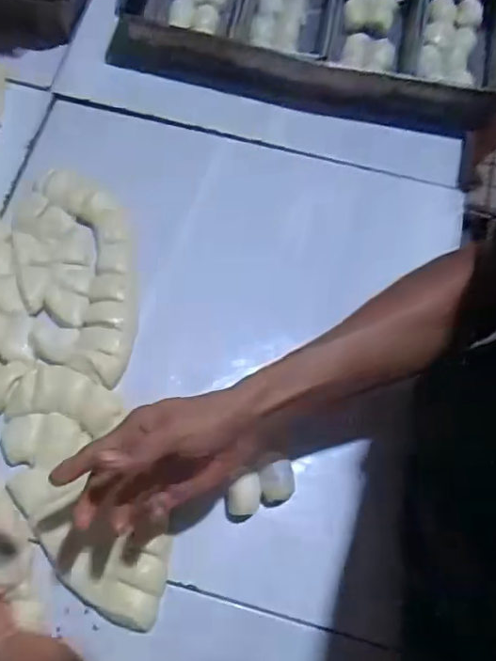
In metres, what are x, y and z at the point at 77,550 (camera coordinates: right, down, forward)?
(-0.148, 0.190, 0.445)

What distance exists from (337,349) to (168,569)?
0.24 metres

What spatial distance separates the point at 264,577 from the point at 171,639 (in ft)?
0.32

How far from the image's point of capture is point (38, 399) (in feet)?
1.66

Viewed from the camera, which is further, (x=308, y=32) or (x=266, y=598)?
(x=308, y=32)

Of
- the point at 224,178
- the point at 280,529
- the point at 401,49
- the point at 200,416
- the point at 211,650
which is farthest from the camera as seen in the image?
the point at 401,49

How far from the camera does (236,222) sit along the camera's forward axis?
669 mm

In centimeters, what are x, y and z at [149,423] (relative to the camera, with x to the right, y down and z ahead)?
(-7.3, 6.8, 38.6)

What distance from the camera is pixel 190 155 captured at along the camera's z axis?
0.67m

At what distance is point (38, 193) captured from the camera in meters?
0.60

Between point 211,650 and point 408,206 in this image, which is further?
point 408,206

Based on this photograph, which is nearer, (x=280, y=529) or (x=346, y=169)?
(x=280, y=529)

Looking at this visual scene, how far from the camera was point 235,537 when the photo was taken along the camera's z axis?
494mm

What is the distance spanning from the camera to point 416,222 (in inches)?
27.32

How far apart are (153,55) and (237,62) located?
0.329 feet

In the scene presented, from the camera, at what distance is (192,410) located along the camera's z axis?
0.39 meters

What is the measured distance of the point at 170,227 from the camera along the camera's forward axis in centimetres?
64.7

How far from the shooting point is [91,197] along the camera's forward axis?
59.6cm

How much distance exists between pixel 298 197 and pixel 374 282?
0.14 m

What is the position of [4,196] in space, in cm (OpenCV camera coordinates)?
(-27.7, -14.9, 60.2)

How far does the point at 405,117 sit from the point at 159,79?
299 millimetres

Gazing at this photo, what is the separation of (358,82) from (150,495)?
54.7cm

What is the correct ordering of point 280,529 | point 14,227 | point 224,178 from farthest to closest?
point 224,178 → point 14,227 → point 280,529
